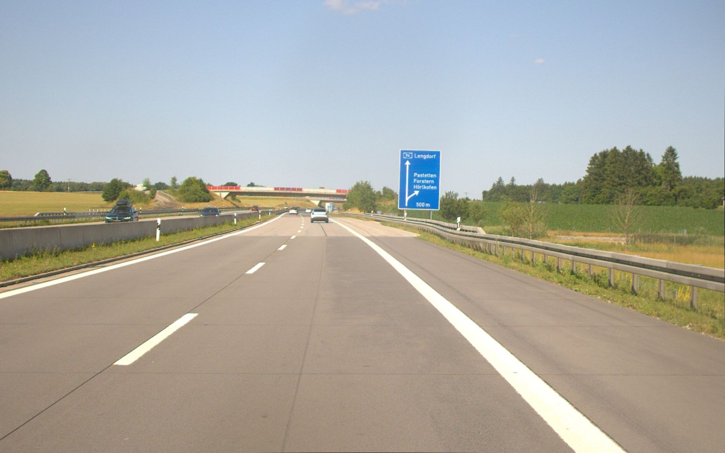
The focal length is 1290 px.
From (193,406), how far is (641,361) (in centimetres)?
528

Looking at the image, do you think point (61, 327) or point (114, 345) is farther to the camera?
point (61, 327)

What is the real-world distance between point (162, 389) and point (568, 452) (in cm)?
394

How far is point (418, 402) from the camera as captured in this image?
33.4 feet

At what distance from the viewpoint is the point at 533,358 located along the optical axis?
43.7ft

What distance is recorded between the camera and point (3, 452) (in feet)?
26.2

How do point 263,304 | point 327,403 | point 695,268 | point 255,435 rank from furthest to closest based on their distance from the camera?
1. point 263,304
2. point 695,268
3. point 327,403
4. point 255,435

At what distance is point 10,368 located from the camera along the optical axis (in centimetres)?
1221

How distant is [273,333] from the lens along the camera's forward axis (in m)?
15.6

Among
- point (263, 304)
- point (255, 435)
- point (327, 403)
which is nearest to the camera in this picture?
point (255, 435)

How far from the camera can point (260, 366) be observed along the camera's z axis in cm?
1239

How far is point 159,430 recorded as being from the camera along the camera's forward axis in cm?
882

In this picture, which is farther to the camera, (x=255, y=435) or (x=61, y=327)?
(x=61, y=327)

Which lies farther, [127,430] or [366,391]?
[366,391]

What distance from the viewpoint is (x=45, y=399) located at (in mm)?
10195

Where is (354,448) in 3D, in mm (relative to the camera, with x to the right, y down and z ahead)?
(-35, 1442, 8289)

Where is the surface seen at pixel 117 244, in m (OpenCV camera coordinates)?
(-8.02, 0.75, 42.81)

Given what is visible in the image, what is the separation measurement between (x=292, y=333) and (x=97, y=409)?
602 centimetres

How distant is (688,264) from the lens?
62.9 ft

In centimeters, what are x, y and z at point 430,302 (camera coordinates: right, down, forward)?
(113, 129, 2075)

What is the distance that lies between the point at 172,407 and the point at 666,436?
3679mm

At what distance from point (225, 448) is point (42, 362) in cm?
487

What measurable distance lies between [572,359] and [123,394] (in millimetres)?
4974
